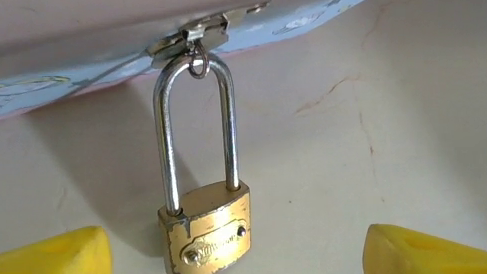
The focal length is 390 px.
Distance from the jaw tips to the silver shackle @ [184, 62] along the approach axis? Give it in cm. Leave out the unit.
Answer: 2.7
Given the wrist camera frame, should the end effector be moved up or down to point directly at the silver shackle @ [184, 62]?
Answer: up
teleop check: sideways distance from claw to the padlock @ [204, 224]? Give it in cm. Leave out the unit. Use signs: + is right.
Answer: -1.0
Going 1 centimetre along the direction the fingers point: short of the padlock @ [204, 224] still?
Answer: yes
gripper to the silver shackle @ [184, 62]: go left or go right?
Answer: left
